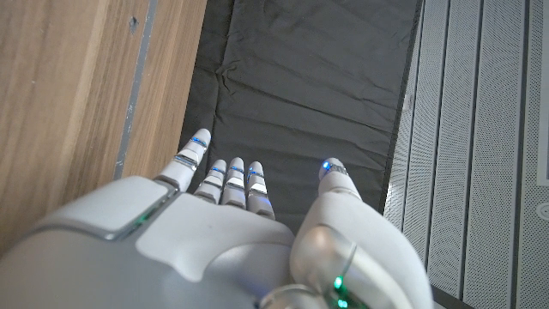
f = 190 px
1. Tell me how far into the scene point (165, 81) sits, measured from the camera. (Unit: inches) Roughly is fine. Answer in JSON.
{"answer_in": 13}
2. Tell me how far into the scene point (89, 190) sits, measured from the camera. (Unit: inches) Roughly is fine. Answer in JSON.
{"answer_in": 7}
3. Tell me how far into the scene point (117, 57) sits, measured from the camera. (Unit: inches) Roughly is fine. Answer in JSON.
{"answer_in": 8}
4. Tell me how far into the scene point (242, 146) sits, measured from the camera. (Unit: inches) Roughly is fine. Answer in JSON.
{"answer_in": 25}
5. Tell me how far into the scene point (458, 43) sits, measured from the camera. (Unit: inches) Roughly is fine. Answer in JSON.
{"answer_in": 50}
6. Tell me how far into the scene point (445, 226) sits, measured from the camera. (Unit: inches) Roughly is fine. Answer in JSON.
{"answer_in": 48}
